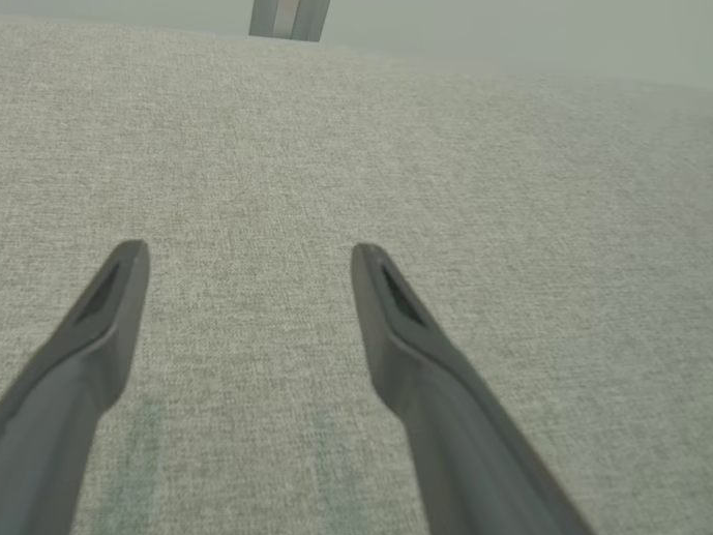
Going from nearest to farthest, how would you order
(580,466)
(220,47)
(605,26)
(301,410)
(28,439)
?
(28,439)
(301,410)
(580,466)
(220,47)
(605,26)

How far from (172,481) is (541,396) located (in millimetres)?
117

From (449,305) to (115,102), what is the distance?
172 millimetres

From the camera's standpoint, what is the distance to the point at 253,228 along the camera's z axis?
18.5 centimetres

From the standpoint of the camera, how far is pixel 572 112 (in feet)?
1.17

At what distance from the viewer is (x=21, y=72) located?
8.40 inches

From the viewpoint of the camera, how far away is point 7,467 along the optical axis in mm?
54

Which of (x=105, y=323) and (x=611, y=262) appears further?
(x=611, y=262)

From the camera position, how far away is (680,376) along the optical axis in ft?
0.68

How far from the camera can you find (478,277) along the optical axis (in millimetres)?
206

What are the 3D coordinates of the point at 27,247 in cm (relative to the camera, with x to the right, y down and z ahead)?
(-10.7, -0.6, 14.7)

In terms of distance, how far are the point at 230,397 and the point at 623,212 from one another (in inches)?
8.61

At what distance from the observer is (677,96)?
1.523 ft

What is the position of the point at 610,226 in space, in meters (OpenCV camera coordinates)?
(0.114, -0.020, 0.260)

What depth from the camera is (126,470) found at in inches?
4.67

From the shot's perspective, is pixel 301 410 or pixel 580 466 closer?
pixel 301 410

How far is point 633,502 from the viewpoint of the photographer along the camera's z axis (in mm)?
166

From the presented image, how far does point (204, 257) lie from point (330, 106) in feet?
0.45

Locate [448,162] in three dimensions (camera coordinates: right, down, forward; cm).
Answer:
(4.4, -5.1, 25.9)

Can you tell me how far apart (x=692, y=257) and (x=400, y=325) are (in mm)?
228

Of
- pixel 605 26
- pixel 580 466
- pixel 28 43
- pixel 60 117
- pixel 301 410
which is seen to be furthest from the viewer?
pixel 605 26

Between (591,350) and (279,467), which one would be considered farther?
(591,350)

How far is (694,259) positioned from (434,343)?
227 millimetres
